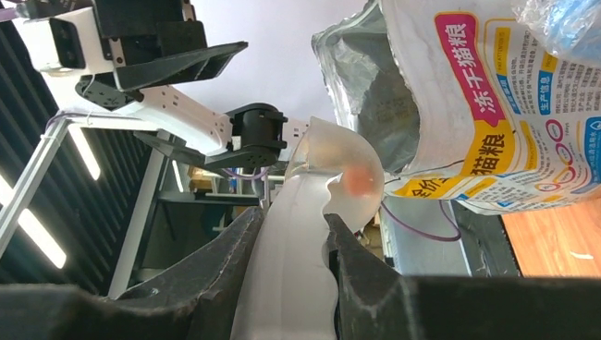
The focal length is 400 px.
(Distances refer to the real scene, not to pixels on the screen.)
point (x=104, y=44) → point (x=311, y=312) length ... 0.36 m
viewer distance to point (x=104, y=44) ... 0.37 m
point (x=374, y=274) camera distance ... 0.08 m
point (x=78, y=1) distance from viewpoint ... 0.40 m
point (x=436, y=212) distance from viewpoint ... 0.83 m
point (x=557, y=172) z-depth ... 0.28 m
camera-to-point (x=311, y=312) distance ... 0.09 m
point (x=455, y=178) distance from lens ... 0.29 m
